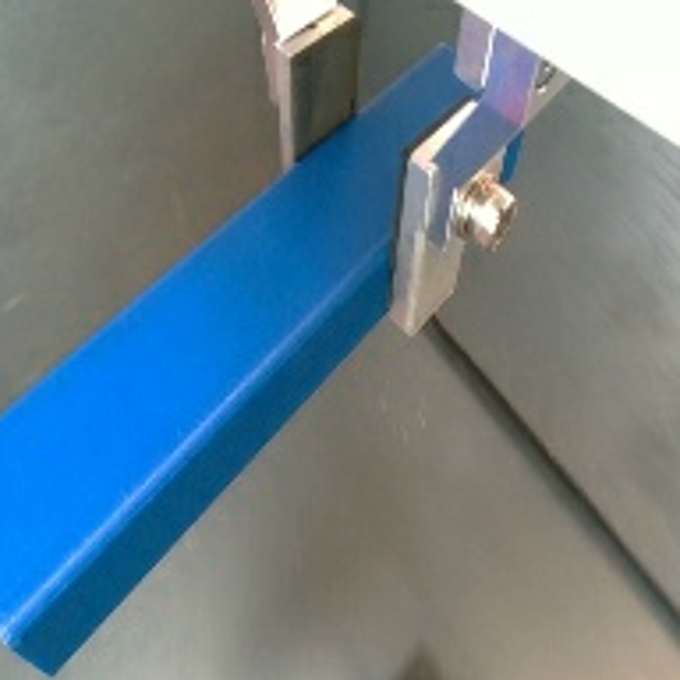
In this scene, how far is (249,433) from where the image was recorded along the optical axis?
12.3cm

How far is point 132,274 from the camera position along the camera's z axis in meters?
0.329

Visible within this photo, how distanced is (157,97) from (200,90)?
2.6cm

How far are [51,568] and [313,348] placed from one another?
0.063m

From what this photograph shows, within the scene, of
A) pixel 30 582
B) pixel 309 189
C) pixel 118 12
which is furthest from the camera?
pixel 118 12

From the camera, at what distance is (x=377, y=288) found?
0.458ft

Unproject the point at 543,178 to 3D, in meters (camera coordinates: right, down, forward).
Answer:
(0.117, -0.069, 0.320)

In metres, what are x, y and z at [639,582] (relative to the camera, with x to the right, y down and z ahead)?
(0.162, 0.098, 0.298)

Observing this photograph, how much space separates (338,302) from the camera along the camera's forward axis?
13.0cm

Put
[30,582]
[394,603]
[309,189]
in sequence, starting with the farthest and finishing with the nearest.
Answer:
[394,603] > [309,189] > [30,582]

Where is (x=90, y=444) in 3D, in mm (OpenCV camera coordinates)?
(-50, 16, 110)

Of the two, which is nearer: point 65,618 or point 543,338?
point 65,618

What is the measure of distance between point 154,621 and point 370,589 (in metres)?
0.111

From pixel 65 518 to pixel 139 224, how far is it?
0.810 feet

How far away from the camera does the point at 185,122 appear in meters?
0.333

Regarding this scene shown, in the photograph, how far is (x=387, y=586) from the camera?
11.45 inches

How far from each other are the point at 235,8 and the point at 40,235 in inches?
6.03

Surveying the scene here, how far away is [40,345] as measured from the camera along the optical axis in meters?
0.308

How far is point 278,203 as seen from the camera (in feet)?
0.473

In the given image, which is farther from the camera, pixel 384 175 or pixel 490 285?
pixel 490 285

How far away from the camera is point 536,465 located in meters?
0.324

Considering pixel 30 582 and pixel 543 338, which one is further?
pixel 543 338

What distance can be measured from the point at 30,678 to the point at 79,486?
0.213 meters
